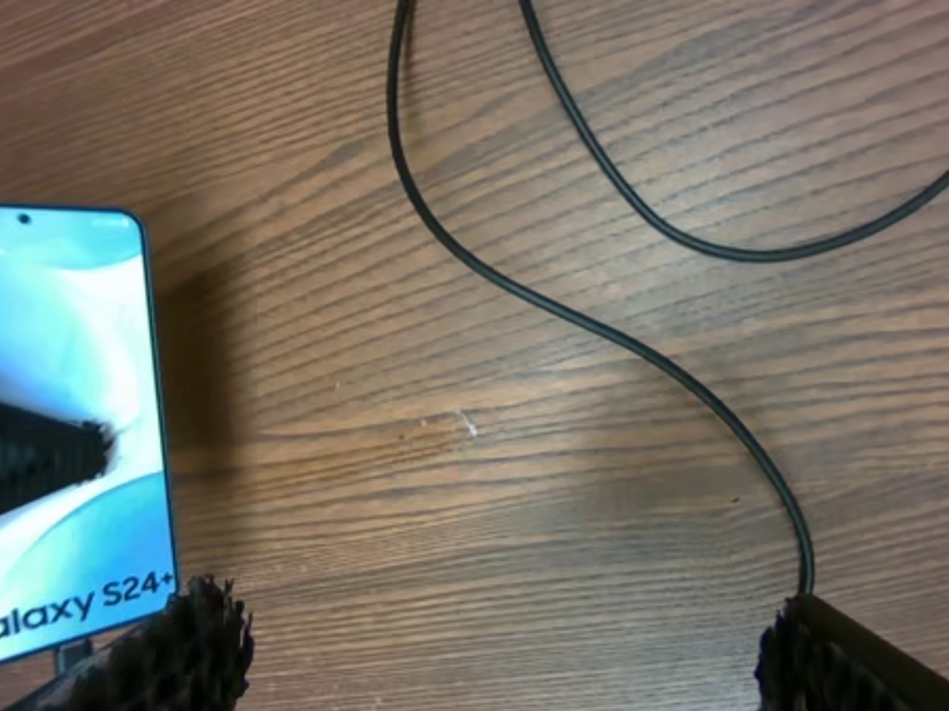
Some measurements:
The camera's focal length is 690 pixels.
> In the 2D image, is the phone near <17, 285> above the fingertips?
Yep.
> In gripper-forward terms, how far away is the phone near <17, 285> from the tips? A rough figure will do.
Roughly 15 cm ahead of the tips.
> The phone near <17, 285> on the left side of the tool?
Yep
